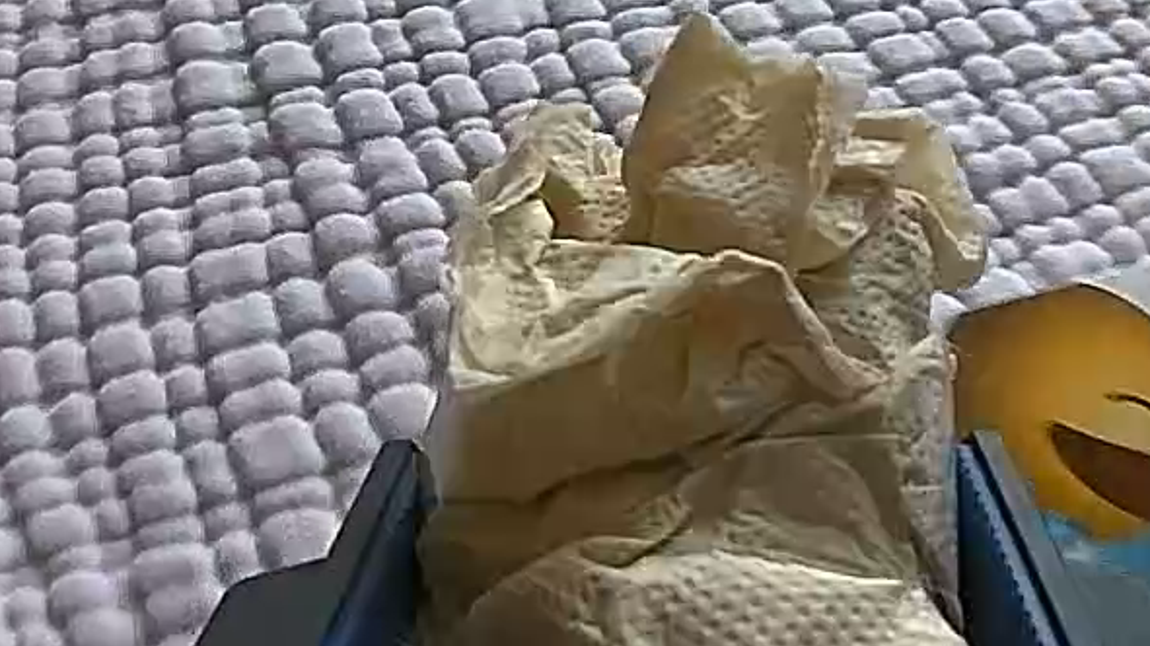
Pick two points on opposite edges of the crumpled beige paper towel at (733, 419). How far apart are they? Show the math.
True size ≈ 4.2 cm
Endpoints: (434, 423), (949, 417)
Size in the image = √((949 − 434)² + (423 − 417)²) = 515 px
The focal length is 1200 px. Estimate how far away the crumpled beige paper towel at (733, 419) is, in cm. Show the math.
Distance from the camera = focal length × true size ÷ size in the image = 1200 × 4.2 ÷ 515 = 9.8 cm
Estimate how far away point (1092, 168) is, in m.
0.23
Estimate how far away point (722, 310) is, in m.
0.09
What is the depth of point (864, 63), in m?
0.24
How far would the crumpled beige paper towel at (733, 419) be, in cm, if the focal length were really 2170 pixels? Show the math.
Distance from the camera = focal length × true size ÷ size in the image = 2170 × 4.2 ÷ 515 = 17.7 cm
